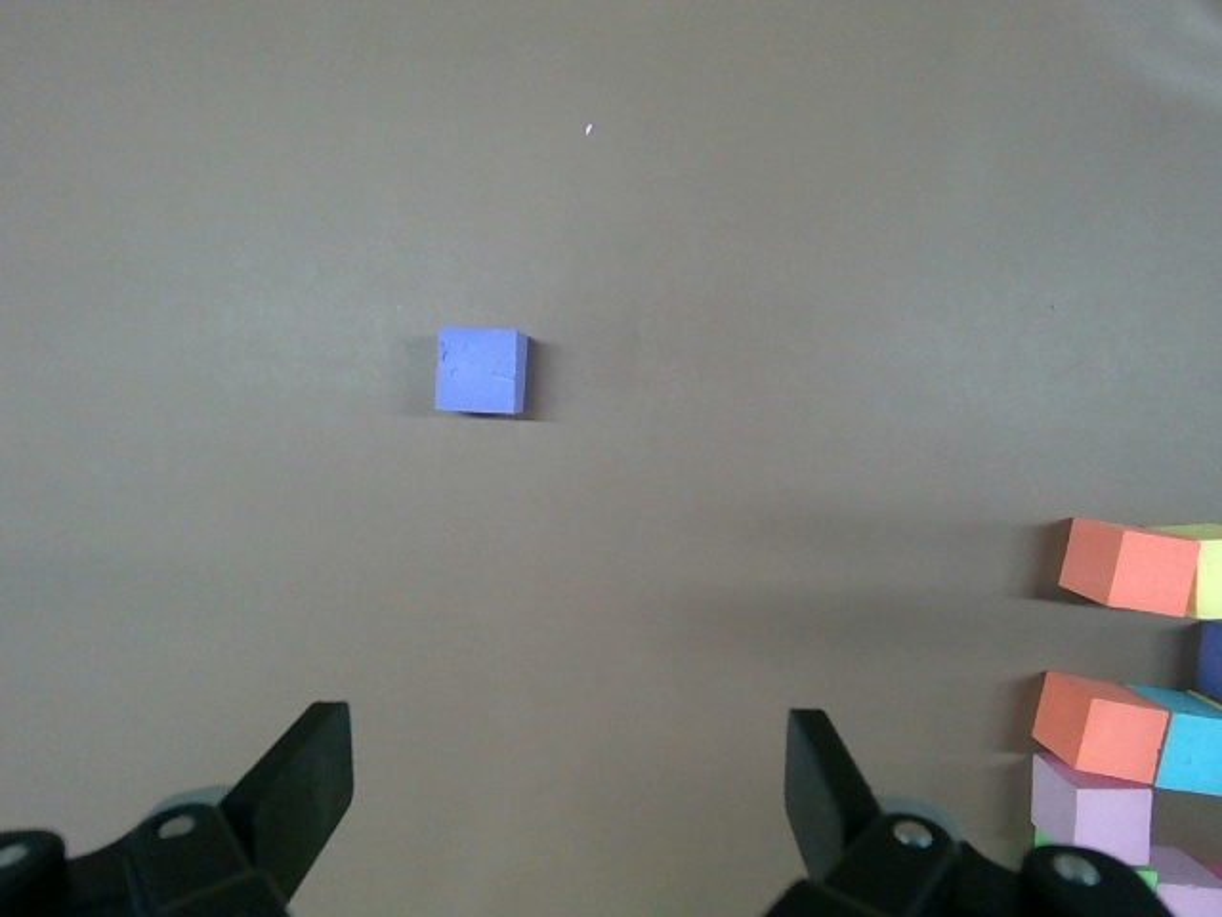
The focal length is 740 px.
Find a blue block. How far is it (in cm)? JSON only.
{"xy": [482, 362], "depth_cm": 54.3}
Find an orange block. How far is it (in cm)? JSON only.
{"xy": [1100, 726], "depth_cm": 57.0}
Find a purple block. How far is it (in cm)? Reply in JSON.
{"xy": [1083, 810], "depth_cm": 57.5}
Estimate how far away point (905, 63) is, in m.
0.583
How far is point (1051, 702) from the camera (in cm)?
61.2
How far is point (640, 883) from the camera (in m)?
0.639
